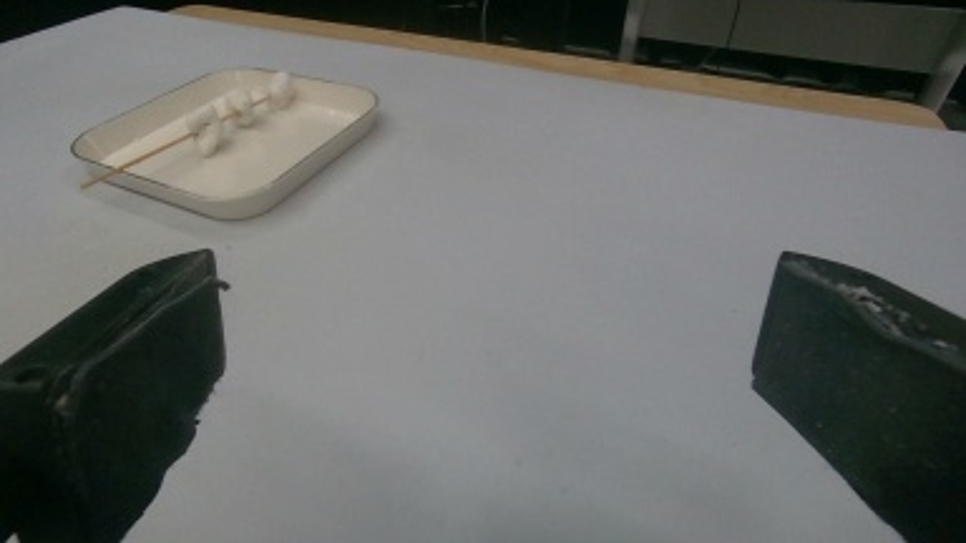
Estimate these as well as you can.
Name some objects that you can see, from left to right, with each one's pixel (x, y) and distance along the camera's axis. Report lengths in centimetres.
white skewer: [205, 124], 37.2 cm
white enamel tray: [255, 167], 33.0 cm

